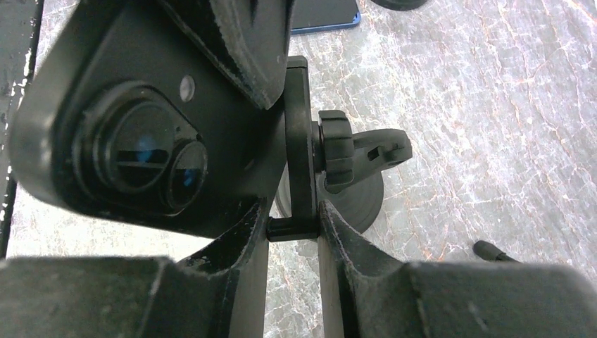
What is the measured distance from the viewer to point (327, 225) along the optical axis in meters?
0.11

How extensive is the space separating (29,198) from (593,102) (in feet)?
2.13

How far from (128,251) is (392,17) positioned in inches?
15.38

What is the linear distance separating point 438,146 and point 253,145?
0.29 meters

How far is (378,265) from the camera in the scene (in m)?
0.07

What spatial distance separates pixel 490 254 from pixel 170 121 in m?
0.34

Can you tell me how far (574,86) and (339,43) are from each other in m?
0.32

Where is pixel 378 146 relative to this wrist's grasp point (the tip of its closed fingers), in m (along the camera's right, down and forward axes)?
(0.045, -0.030, 0.014)

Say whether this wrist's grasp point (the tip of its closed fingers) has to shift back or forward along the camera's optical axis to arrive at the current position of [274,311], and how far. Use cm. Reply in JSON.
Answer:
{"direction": "forward", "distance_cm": 13.2}

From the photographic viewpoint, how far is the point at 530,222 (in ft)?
1.12

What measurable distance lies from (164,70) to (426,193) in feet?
1.06

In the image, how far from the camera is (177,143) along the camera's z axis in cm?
6.4

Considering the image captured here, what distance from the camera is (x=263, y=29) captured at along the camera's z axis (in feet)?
0.23

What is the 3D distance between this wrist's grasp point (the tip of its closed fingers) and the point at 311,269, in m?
0.17

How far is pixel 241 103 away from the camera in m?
0.09

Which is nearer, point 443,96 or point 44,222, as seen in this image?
point 44,222

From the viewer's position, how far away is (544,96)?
0.38 meters

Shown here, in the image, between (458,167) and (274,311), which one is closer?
(274,311)

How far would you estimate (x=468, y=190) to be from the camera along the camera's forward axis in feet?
1.11

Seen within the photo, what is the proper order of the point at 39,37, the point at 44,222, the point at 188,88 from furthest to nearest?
the point at 39,37, the point at 44,222, the point at 188,88

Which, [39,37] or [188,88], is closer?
[188,88]

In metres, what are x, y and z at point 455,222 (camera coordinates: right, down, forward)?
(0.172, 0.057, 0.328)

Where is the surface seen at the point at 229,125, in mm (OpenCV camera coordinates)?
(-20, -13, 88)

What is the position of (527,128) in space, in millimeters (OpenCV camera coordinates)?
(282, -51, 369)

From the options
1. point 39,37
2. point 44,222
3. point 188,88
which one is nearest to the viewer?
point 188,88

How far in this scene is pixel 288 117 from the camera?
0.12 metres

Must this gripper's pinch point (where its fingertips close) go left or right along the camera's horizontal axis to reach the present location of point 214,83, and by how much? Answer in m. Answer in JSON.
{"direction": "left", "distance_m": 0.018}
